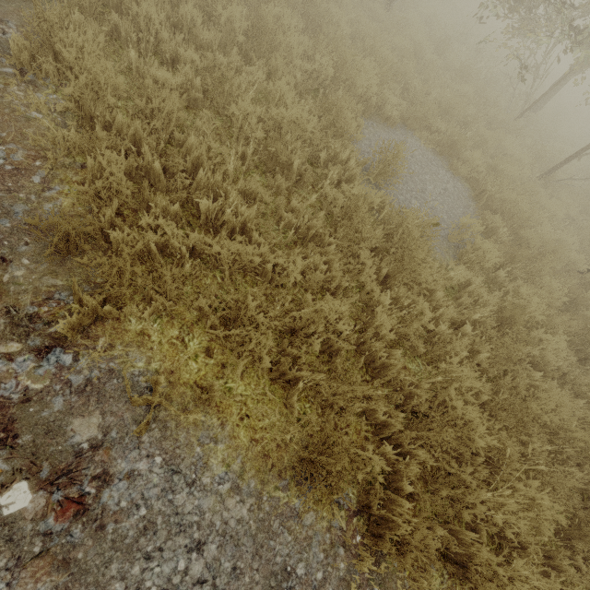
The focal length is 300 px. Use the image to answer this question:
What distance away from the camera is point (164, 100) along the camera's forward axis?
331 centimetres

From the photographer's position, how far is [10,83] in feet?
9.32

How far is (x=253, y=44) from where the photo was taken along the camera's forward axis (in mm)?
4844

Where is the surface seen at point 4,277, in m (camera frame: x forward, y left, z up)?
(2.20, 2.16, 0.13)

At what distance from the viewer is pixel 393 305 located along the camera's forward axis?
3.44 metres

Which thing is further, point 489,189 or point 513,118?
point 513,118

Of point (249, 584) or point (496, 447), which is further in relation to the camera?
point (496, 447)

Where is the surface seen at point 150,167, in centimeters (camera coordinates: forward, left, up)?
(294, 144, 127)

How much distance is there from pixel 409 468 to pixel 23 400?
9.97ft

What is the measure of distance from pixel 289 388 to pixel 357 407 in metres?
0.68

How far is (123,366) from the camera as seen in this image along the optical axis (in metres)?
2.30

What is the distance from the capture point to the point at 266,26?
4543mm

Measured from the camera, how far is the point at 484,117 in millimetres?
8680

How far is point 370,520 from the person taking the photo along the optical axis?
2.63 m

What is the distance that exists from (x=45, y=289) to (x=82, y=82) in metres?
1.96

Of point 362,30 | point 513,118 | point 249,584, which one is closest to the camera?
point 249,584

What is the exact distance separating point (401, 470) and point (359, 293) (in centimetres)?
187

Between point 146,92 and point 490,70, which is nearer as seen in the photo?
point 146,92

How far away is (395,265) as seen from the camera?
388 centimetres

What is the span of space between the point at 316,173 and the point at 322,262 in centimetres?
189

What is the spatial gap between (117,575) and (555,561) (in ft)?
13.9

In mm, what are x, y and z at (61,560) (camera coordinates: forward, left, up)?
(1735, 1375, -1565)

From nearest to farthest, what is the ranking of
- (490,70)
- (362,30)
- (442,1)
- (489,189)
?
(489,189), (362,30), (490,70), (442,1)
